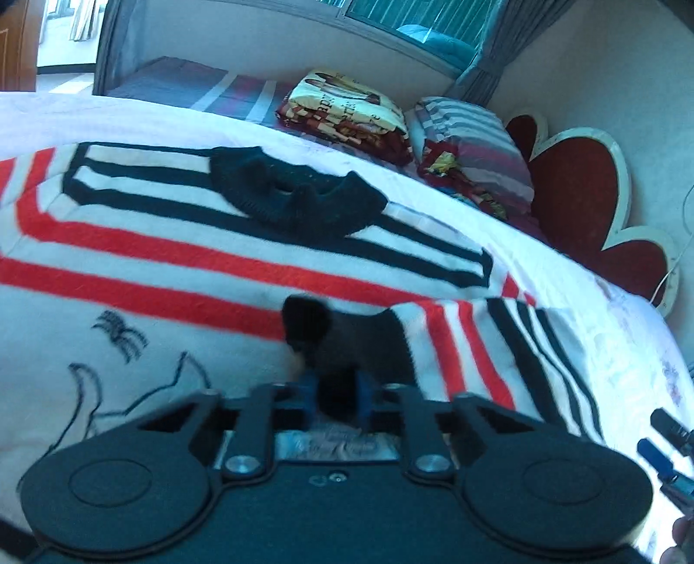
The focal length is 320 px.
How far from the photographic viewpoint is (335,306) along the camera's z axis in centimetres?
19.8

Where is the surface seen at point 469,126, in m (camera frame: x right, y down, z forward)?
(0.570, -0.736, 1.180)

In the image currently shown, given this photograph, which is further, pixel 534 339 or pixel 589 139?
pixel 589 139

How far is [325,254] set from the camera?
22.2 cm

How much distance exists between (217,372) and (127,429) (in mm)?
76

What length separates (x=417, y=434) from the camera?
0.241 feet

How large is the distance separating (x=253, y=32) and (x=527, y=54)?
150.0 centimetres

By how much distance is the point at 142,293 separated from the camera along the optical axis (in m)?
0.146

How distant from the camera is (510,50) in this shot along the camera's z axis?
1197mm

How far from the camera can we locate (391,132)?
3.365 ft

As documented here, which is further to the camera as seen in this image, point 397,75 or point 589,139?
point 397,75

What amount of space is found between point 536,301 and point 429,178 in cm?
93.8

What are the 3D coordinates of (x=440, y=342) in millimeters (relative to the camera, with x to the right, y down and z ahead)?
(65, 30, 199)

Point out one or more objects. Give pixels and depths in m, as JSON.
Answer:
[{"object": "small white sweater", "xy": [143, 260], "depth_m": 0.157}, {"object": "striped pillow", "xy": [473, 143], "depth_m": 1.121}, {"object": "black collar", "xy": [295, 200], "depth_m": 0.241}, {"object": "folded printed blanket", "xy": [347, 109], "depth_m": 0.982}, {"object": "red scalloped headboard", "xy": [577, 204], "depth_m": 1.119}]

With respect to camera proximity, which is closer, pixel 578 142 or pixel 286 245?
pixel 286 245

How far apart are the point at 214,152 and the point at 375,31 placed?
5.280 feet

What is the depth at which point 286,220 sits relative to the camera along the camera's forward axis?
22.6 cm

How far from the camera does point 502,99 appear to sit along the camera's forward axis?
1.454 m
